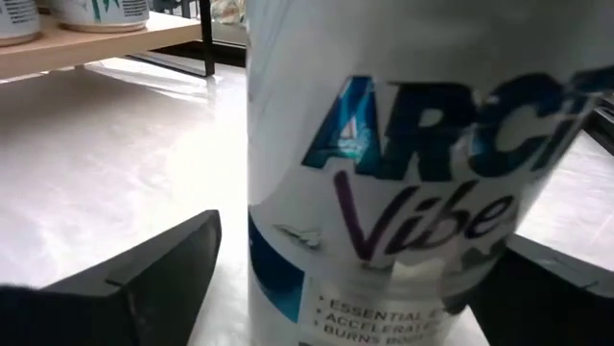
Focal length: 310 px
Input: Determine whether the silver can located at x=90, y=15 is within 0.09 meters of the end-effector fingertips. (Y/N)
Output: N
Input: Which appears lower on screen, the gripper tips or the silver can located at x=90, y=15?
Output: the gripper tips
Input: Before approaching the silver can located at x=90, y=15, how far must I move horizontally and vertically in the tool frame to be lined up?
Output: left: 0.145 meters, up: 0.080 meters
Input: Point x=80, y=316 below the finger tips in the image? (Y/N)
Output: Y
